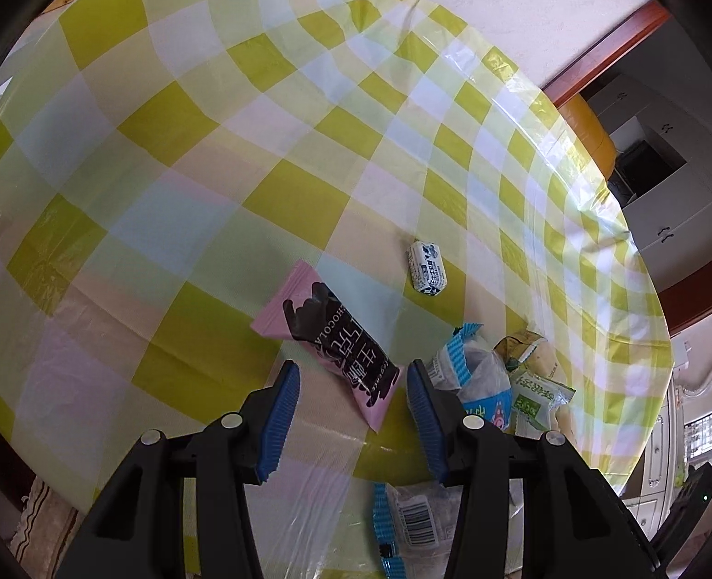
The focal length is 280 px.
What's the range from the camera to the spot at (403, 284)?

Depth: 18.3 cm.

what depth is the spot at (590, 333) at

It's roughly 33.9 cm from the lens.

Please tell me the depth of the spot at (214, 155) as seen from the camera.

Roughly 15.2 cm.

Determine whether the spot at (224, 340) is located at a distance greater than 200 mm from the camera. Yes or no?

No.

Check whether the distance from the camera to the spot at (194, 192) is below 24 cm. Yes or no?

Yes.

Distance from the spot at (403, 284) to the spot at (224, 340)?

Estimated: 11.4 cm.

